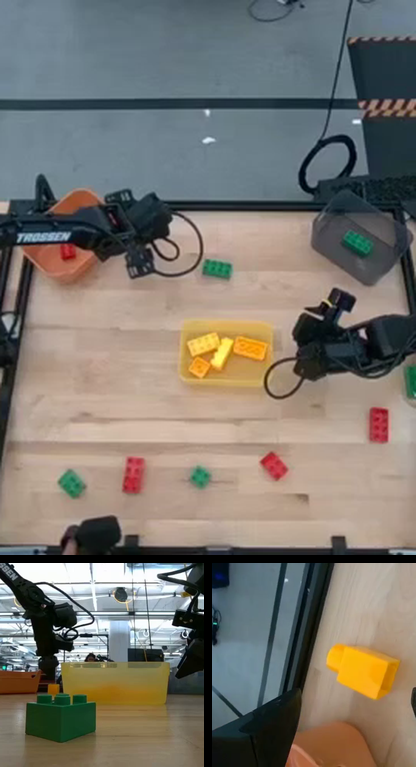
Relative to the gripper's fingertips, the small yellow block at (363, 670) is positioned 0.7 centimetres to the right, 0.5 centimetres up and 3.4 centimetres forward.
